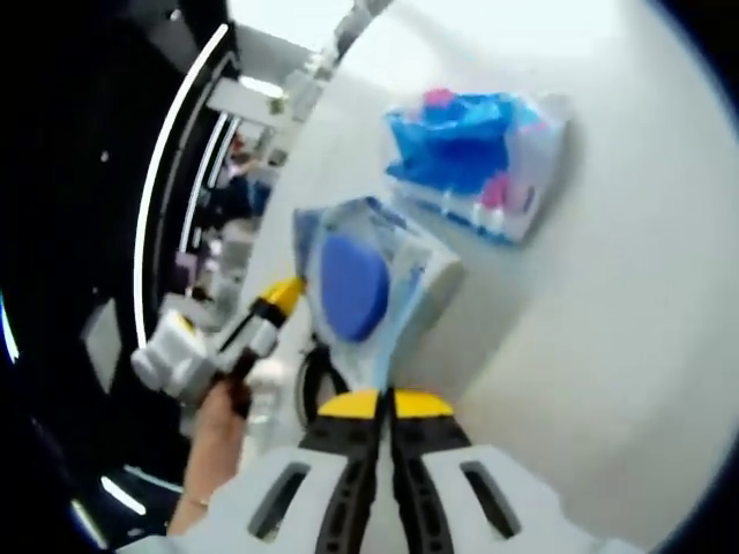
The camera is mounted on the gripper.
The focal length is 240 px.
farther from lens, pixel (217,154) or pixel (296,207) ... pixel (217,154)
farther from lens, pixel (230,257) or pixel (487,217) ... pixel (230,257)
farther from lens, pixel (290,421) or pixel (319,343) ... pixel (290,421)
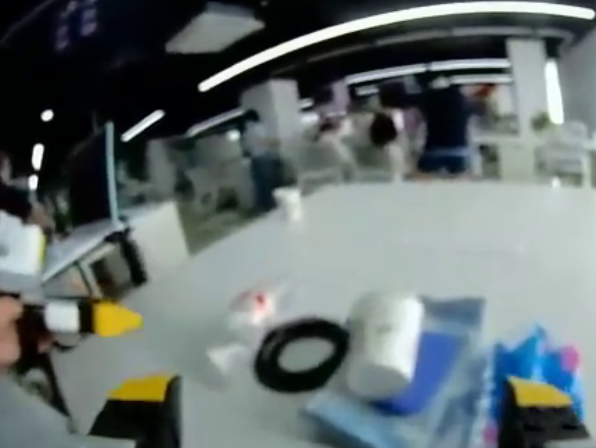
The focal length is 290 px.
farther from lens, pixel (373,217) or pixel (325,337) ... pixel (373,217)
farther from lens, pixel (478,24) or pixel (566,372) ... pixel (478,24)
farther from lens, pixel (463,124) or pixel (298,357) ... pixel (463,124)
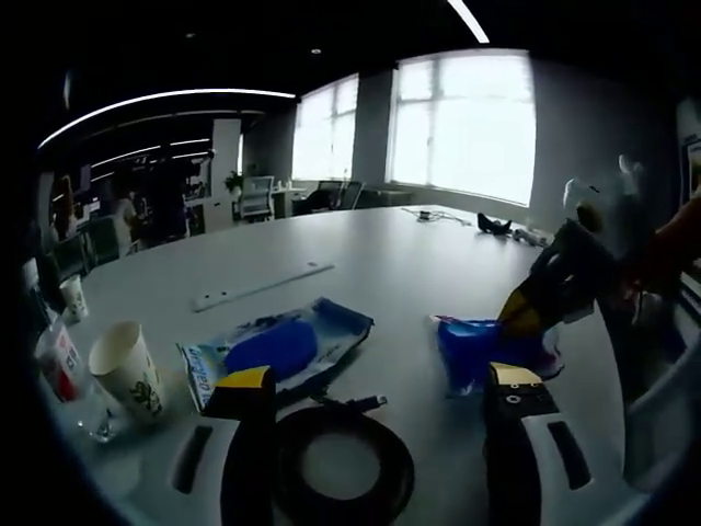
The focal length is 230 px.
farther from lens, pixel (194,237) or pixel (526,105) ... pixel (526,105)
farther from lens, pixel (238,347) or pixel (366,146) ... pixel (366,146)
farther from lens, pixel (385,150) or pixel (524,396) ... pixel (385,150)
